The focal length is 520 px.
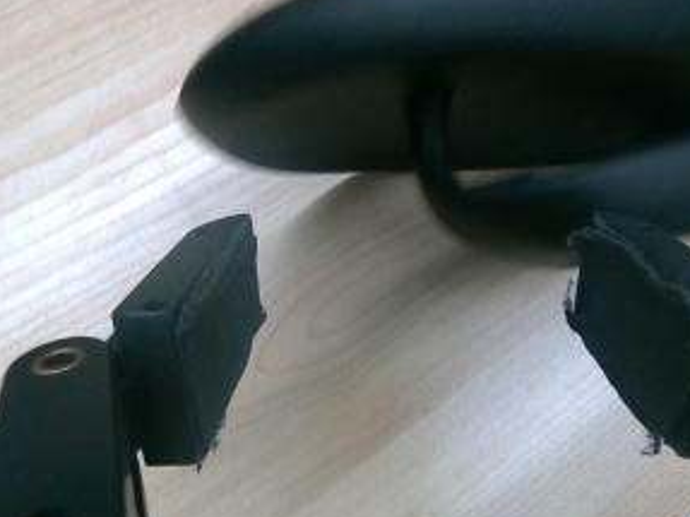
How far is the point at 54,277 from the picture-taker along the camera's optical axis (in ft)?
0.631

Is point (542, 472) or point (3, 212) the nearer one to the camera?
point (542, 472)

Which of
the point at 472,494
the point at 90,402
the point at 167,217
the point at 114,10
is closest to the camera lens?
the point at 90,402

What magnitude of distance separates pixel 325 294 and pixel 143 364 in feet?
0.383

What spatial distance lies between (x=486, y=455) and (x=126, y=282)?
141mm

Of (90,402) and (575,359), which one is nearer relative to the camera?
(90,402)

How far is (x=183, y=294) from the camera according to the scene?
0.079 metres

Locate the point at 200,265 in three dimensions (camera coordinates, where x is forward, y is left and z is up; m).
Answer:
(0.088, 0.024, -0.001)

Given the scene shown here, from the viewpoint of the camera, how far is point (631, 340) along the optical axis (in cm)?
8.5

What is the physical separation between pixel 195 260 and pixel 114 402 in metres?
0.029

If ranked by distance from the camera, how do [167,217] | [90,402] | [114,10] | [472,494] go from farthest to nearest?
[114,10], [167,217], [472,494], [90,402]

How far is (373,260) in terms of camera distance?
7.65 inches

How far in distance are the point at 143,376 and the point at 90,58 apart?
0.603 feet

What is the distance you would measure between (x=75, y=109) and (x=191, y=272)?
159 millimetres

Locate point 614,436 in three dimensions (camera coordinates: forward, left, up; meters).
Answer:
(0.178, -0.096, -0.063)

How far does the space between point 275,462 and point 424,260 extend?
8.8 cm

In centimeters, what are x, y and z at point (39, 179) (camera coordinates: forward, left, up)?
(20.2, 11.4, 3.0)

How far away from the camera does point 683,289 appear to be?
0.242ft

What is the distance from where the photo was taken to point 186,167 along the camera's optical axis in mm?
204

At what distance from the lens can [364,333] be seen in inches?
7.37

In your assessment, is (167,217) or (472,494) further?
(167,217)

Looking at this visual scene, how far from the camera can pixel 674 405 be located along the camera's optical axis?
0.075 metres

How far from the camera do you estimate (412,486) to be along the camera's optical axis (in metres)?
0.174
